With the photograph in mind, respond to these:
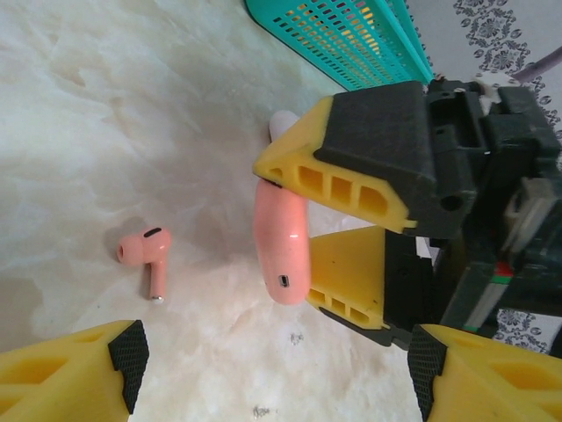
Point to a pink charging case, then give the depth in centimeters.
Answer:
(281, 246), 12.9 centimeters

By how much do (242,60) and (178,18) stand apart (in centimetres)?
6.5

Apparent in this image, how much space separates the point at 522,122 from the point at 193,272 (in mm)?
148

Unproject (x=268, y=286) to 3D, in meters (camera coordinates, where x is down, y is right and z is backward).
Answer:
(0.030, -0.003, -0.145)

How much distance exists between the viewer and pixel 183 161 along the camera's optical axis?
0.193 metres

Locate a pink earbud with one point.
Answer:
(151, 259)

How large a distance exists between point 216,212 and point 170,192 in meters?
0.031

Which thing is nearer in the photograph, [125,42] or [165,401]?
[165,401]

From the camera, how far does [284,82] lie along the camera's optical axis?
33.7cm

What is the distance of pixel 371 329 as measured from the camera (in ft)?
0.541

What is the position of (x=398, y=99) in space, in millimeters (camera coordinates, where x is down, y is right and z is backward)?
(-41, 44, -123)

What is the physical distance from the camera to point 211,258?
186 millimetres

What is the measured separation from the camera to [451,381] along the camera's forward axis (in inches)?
2.82

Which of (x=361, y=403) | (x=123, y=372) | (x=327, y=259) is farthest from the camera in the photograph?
(x=361, y=403)

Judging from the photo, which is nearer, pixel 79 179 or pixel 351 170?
pixel 351 170

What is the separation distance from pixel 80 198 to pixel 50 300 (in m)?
0.042

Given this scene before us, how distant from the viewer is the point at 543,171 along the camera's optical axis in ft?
0.333

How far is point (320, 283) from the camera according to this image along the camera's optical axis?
169mm

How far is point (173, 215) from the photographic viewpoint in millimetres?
174
